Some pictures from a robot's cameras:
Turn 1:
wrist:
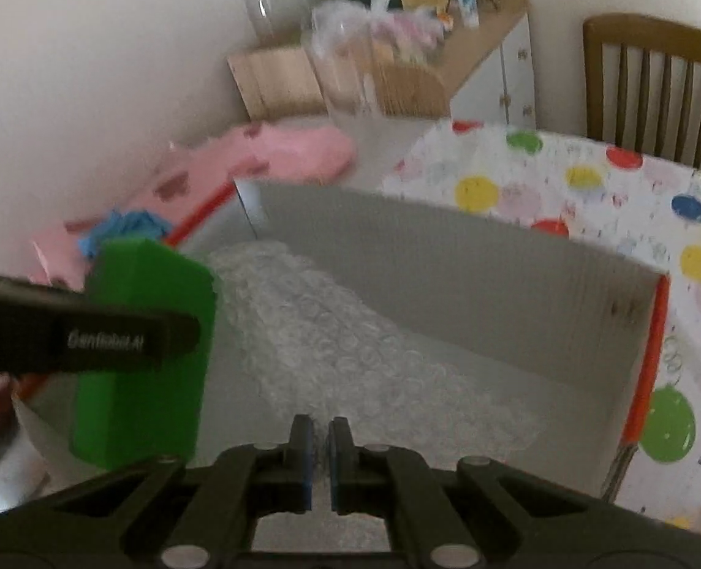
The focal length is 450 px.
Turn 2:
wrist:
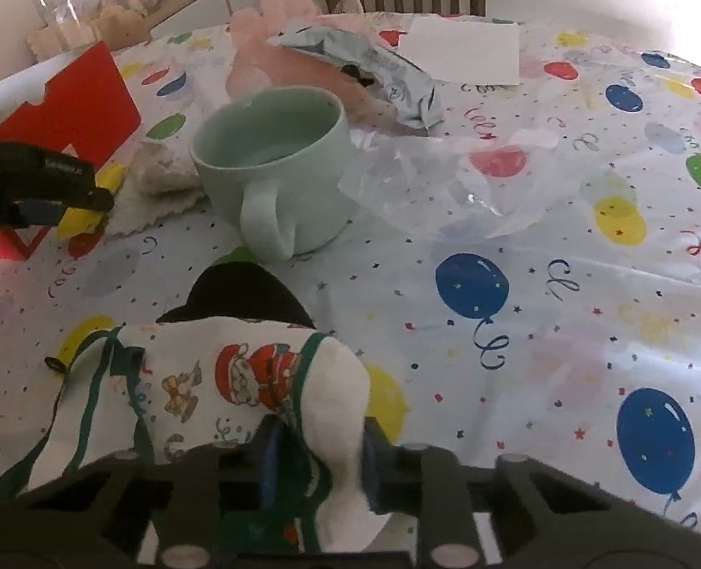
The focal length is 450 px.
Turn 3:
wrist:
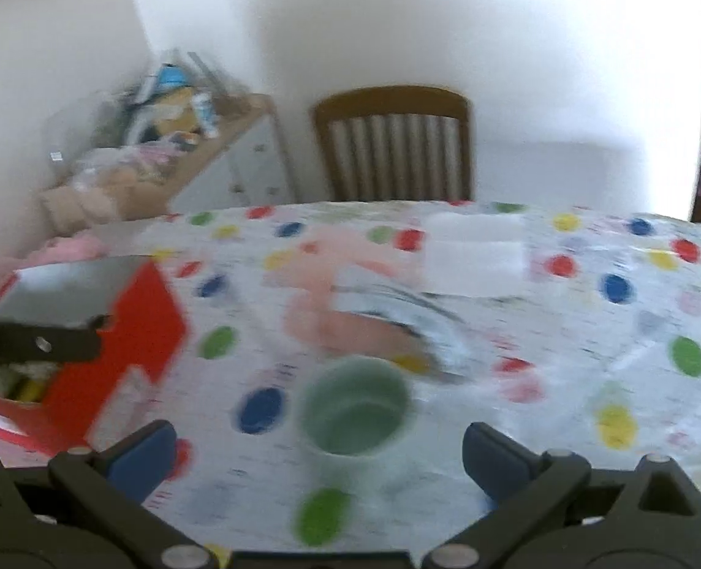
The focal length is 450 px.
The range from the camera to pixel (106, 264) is 47 cm.
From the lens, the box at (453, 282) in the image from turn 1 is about 26 cm away.
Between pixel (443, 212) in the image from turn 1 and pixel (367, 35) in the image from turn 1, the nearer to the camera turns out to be pixel (443, 212) in the image from turn 1.
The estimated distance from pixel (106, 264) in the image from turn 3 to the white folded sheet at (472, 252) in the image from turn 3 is 43 cm.
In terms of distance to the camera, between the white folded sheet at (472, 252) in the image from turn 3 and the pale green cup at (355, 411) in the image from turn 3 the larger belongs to the white folded sheet.
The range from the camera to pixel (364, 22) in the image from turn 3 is 107 cm.
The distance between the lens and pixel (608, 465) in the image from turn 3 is 29 cm.
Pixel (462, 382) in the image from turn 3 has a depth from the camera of 35 cm.
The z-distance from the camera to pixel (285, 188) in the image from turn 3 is 135 cm.
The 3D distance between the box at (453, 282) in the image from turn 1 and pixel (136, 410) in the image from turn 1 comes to 19 cm.
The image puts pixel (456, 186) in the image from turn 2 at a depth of 27 cm.
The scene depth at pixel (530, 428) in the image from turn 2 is 18 cm.
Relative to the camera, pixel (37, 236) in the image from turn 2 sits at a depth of 33 cm.
